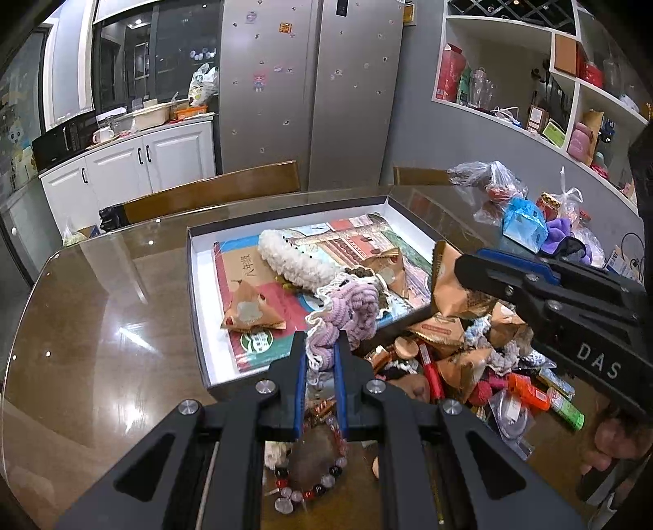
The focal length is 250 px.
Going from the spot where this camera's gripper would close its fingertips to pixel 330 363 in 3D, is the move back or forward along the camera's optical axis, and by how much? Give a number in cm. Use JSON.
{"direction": "back", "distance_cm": 2.8}

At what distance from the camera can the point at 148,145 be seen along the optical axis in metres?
1.089

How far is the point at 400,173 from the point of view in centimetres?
56.0

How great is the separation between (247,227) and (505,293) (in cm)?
29.7

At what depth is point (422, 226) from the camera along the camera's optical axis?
0.343m

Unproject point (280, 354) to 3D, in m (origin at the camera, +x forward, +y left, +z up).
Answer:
(0.203, 0.033, -0.069)

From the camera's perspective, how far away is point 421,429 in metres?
0.065

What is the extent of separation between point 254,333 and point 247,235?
15.4 centimetres

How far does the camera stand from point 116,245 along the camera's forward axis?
0.315 m

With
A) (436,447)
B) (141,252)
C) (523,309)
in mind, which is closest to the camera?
(436,447)

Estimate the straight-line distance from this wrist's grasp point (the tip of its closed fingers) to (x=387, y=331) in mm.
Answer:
91

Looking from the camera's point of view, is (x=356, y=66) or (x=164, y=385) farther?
(x=356, y=66)

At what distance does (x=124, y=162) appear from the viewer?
1067 mm

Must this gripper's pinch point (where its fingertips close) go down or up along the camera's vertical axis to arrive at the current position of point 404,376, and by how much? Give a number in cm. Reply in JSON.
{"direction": "down", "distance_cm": 4.6}

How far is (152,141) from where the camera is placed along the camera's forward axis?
3.566 feet

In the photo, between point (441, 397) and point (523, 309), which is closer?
point (523, 309)

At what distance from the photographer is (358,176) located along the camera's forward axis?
1.363m

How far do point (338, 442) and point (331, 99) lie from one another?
1.283m

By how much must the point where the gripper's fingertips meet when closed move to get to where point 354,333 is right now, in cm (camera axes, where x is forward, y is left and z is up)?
(0.6, -1.9, 0.1)

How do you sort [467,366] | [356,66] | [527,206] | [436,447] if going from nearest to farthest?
[436,447]
[467,366]
[527,206]
[356,66]

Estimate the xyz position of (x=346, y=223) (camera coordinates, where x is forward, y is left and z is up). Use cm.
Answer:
(36.9, -3.9, 7.4)

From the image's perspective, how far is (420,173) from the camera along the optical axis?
62.9 cm

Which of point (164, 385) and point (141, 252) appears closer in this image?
point (164, 385)

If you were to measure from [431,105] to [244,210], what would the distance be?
112.9cm

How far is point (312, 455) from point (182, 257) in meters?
0.287

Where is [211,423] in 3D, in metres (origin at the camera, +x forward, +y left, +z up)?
(0.065, 0.035, -0.048)

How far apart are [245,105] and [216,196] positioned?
0.714 m
